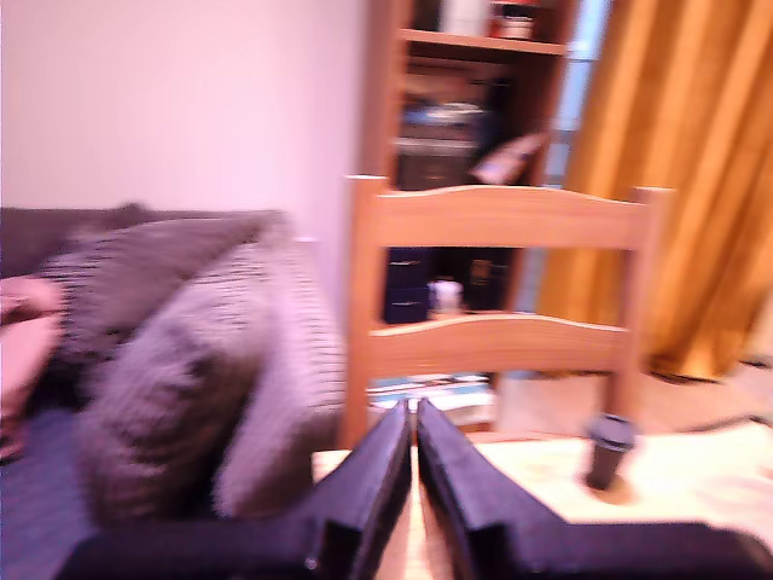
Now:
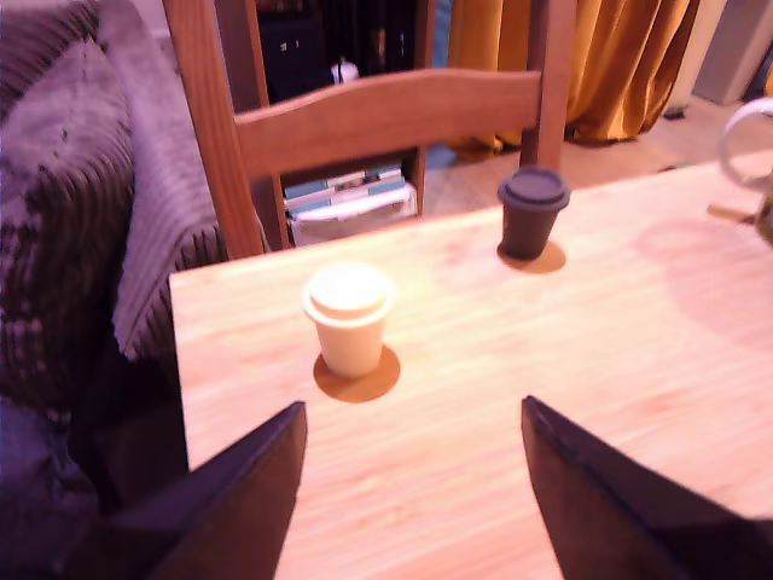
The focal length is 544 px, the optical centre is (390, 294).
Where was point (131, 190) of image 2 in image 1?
[258, 367]
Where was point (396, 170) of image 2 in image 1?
[481, 377]
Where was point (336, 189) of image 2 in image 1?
[420, 385]
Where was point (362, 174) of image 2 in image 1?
[448, 375]
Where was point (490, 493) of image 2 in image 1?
out of view
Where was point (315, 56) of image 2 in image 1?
[424, 273]
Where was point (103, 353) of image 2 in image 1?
[203, 506]
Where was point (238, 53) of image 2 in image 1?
hidden
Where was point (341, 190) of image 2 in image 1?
[424, 386]
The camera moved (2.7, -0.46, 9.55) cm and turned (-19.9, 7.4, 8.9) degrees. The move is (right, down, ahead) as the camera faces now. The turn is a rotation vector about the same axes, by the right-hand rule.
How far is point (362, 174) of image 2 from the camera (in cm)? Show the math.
Same point in image 1: (448, 375)
Lens distortion: small
With the camera's turn undone = (448, 375) rotated by (19.9, -7.4, -8.9) degrees = (374, 180)
Disparity in x = 374 - 362 = 12 px
Pixels from centre = 374 - 390 = -16 px
Depth = (focal length * move right - pixels from centre * move ahead) / disparity = (544 * 2.7 - (-16) * 9.55) / 12 = (1468.8 - (-152.8)) / 12 = 1621.6 / 12 = 135.1 cm
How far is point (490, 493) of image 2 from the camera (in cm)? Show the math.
Same point in image 1: out of view, so can't triangulate
Estimated depth ≈ 19.6 cm
